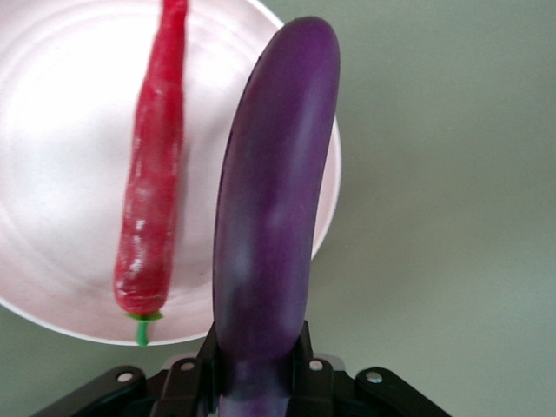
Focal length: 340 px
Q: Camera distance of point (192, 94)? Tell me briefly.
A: Roughly 0.179 metres.
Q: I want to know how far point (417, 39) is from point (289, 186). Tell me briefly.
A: About 0.163 metres, straight-line.
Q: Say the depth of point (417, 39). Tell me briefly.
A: Roughly 0.205 metres.
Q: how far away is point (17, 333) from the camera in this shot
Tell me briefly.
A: Maybe 0.198 metres.
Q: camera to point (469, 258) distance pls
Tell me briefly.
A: Maybe 0.275 metres.
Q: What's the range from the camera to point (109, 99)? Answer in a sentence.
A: It's about 0.170 metres away.
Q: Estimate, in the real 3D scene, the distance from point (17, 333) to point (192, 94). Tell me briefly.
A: approx 0.174 metres
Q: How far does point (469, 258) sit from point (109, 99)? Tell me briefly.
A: Around 0.281 metres.
